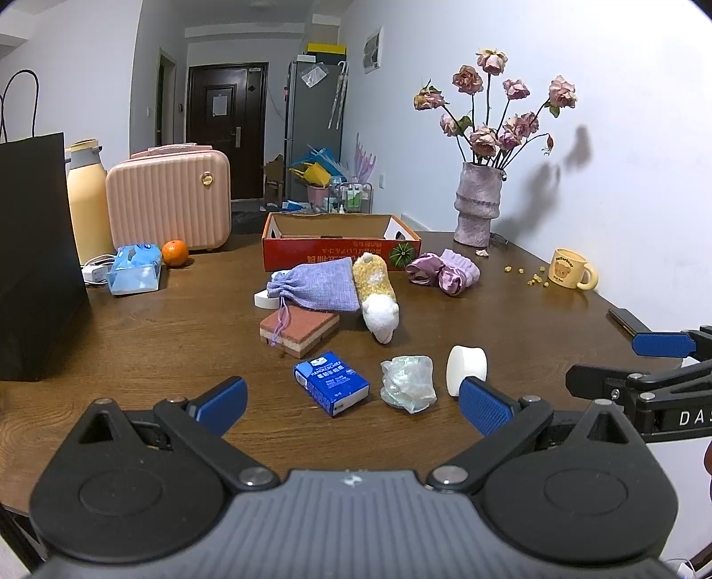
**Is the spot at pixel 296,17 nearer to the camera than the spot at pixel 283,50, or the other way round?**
spot at pixel 296,17

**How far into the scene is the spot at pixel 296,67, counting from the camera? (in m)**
2.63

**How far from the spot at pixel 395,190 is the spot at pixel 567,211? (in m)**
1.32

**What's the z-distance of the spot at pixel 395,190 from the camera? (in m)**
2.00

